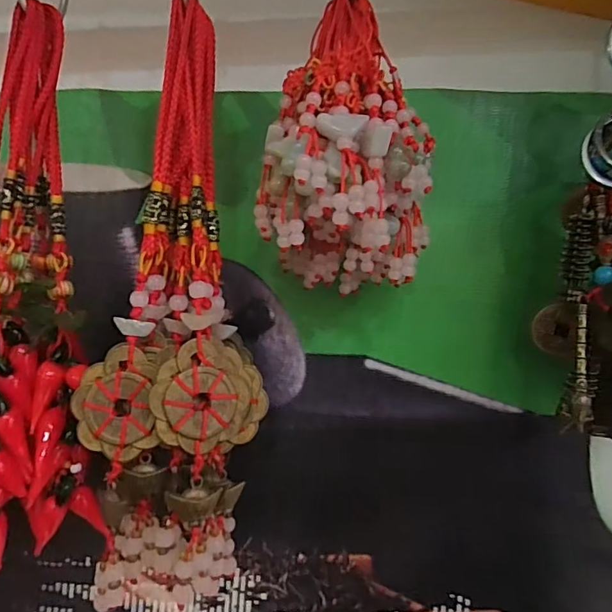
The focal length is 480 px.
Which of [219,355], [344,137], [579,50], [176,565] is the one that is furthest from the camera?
[176,565]

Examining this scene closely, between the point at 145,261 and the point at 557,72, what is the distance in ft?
0.665

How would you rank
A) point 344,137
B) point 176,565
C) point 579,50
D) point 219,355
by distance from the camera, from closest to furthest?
point 344,137 → point 219,355 → point 579,50 → point 176,565

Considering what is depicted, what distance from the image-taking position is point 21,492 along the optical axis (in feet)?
0.576

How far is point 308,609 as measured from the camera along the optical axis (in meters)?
0.236

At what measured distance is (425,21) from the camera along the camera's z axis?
23.4 cm

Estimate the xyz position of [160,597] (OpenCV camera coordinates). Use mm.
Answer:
(-73, 145, 242)

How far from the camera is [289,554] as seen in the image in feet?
0.778

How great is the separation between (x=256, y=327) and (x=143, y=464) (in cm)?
8.5

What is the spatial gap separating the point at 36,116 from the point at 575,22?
0.798 ft

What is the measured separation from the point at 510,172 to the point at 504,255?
1.57 inches

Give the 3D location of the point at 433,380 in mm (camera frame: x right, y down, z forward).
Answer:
(61, 36, 230)

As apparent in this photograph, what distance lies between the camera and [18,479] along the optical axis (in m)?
0.174

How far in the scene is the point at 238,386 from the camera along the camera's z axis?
17.0 centimetres

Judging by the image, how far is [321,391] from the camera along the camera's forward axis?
0.774 ft

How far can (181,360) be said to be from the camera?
164mm

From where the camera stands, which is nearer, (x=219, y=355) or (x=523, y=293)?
(x=219, y=355)

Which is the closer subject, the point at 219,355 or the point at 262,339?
the point at 219,355

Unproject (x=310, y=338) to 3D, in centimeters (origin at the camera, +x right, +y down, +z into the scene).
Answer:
(0.2, 1.6, 23.5)

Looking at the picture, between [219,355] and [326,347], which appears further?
[326,347]

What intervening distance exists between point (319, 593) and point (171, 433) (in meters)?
0.133

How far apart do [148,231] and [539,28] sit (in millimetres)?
208

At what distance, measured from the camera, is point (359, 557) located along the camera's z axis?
235 millimetres
